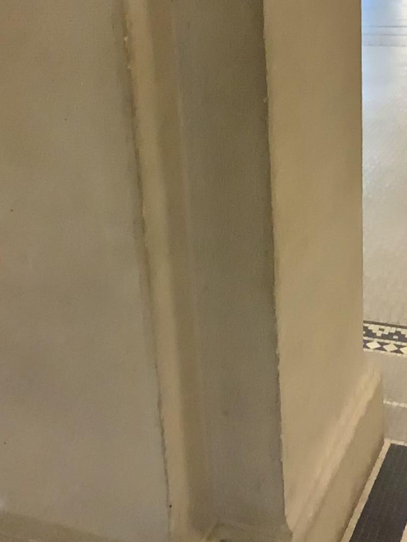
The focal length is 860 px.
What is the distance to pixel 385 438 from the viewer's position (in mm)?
2568

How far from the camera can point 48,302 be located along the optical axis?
1.72 metres

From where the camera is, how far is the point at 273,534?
1.92 meters

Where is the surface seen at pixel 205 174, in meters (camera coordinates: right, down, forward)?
(0.00, -0.18, 1.63)

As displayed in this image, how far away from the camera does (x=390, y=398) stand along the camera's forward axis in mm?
2761

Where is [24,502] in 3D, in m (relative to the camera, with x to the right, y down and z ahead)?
(-0.39, 0.50, 1.98)

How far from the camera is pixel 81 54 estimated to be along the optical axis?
57.2 inches

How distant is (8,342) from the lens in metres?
1.81

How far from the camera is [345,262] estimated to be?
2.15m

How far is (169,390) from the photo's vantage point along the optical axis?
1736 mm

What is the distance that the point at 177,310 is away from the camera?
5.63ft

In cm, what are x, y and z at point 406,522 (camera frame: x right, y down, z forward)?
(52, 64, 224)

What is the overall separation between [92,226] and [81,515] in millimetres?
684

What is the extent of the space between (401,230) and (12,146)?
2698 millimetres

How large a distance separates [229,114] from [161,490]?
77 centimetres
